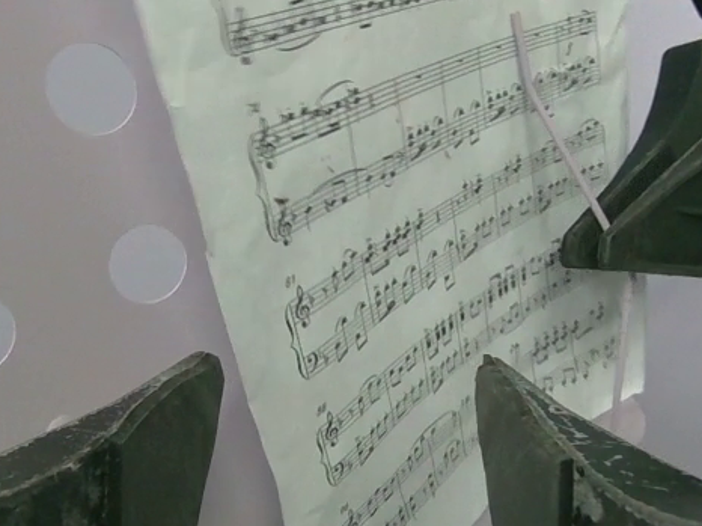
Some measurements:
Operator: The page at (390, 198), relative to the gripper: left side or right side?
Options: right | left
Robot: right
